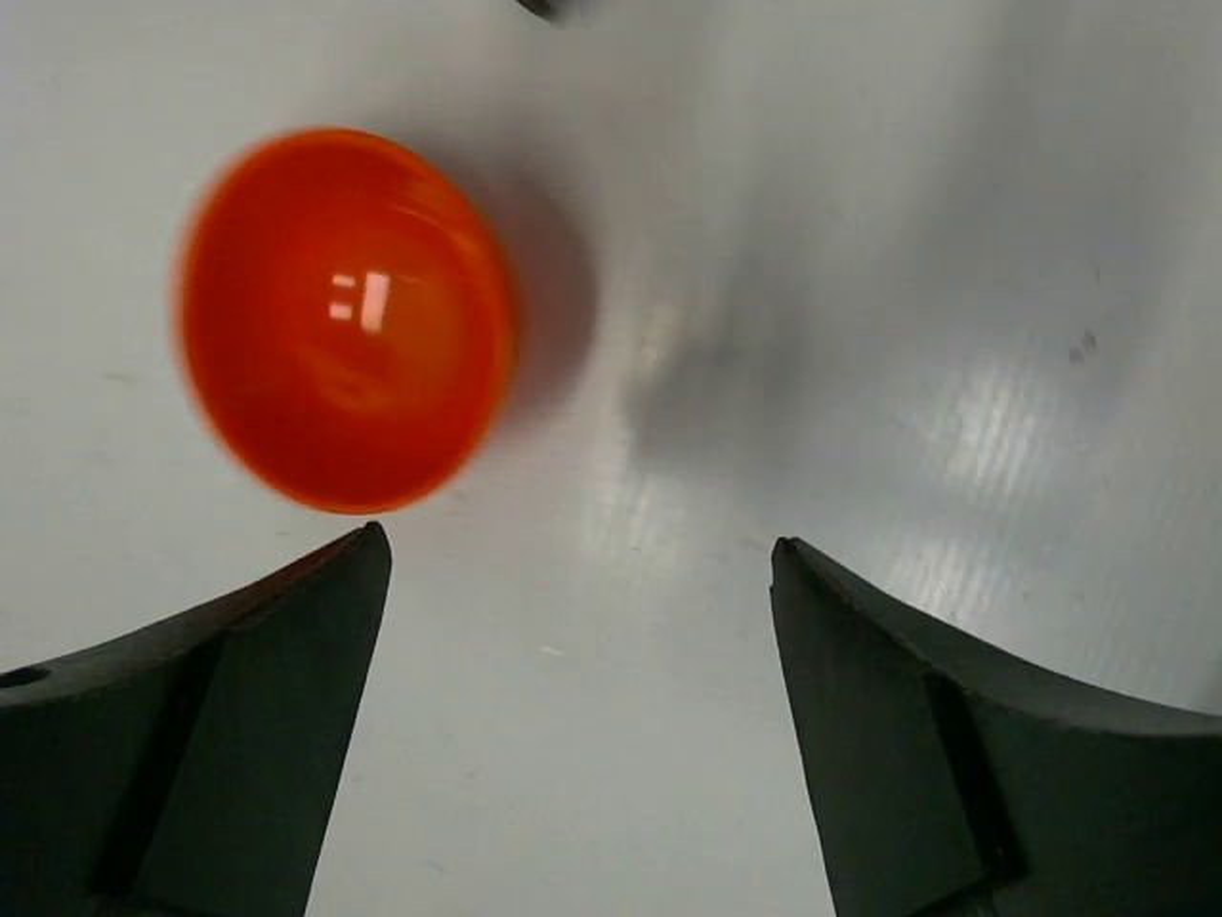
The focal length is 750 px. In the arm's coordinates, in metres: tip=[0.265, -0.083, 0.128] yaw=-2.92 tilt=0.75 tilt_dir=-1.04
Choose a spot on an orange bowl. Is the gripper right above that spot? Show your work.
Orange bowl: at (350, 316)
Going straight down, the gripper lands at: (686, 458)
Offset right in the image ≈ -0.110 m
Offset up in the image ≈ 0.047 m
Image right, in the arm's axes = (cos(yaw), sin(yaw)) = (cos(-2.92), sin(-2.92)) = (-0.976, -0.220)
Image up, in the arm's axes = (-sin(yaw), cos(yaw)) = (0.220, -0.976)
Move = offset right × image right + offset up × image up = -0.110 × (-0.976, -0.220) + 0.047 × (0.220, -0.976) = (0.118, -0.022) m
New position = tip + move = (0.265, -0.083) + (0.118, -0.022) = (0.383, -0.105) m
Distance to move = √(0.118² + (-0.022)²) = 0.120 m
Lined up (within 0.02 m)? 0.120 ≥ 0.02, so no
